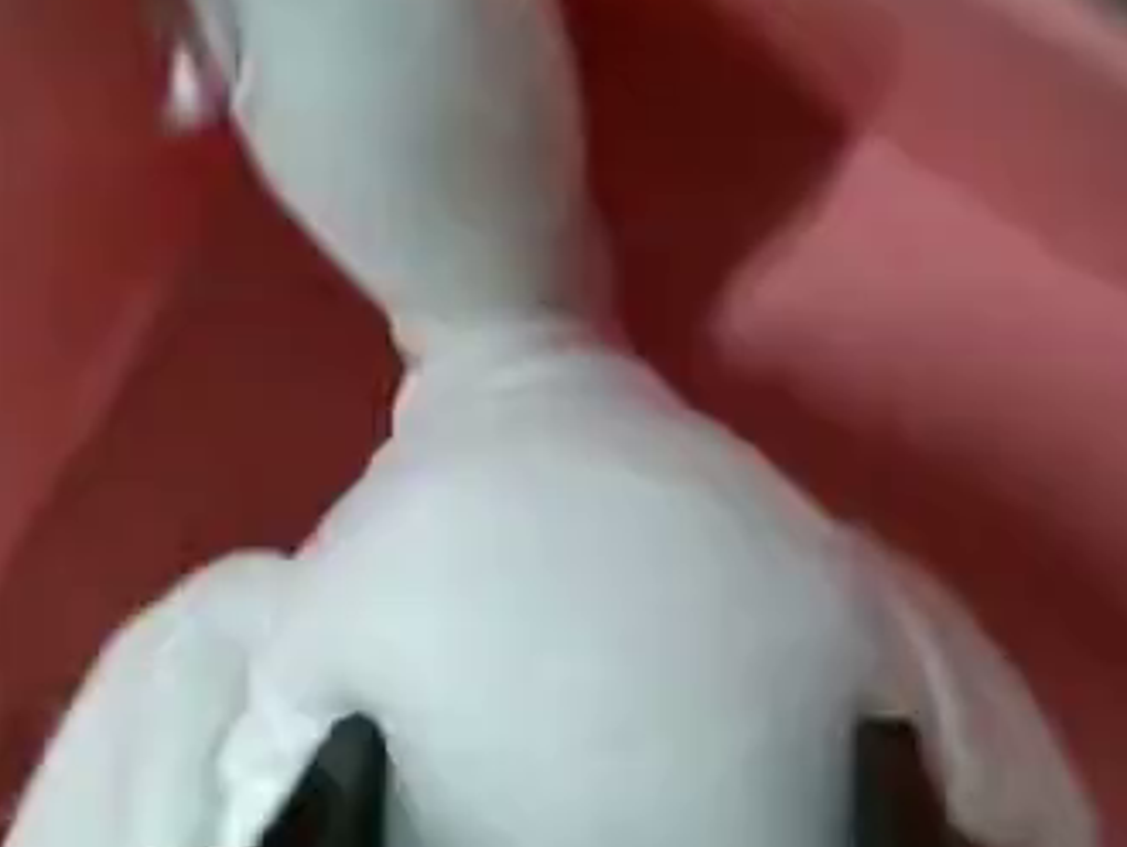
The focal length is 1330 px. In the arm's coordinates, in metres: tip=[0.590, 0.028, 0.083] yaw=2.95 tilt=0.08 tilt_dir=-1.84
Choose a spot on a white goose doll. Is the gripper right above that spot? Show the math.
White goose doll: at (513, 674)
Going straight down, the gripper lands at: (632, 769)
Error right in the picture ≈ -0.011 m
Error up in the picture ≈ 0.018 m
Picture right, in the arm's axes = (cos(yaw), sin(yaw)) = (cos(2.95), sin(2.95)) = (-0.982, 0.190)
Picture up, in the arm's axes = (-sin(yaw), cos(yaw)) = (-0.190, -0.982)
Move = error right × picture right + error up × picture up = -0.011 × (-0.982, 0.190) + 0.018 × (-0.190, -0.982) = (0.007, -0.020) m
Goal = tip + move = (0.590, 0.028) + (0.007, -0.020) = (0.597, 0.008) m
Distance to move = √(0.007² + (-0.020)²) = 0.021 m
Lined up (within 0.02 m)? 0.021 ≥ 0.02, so no
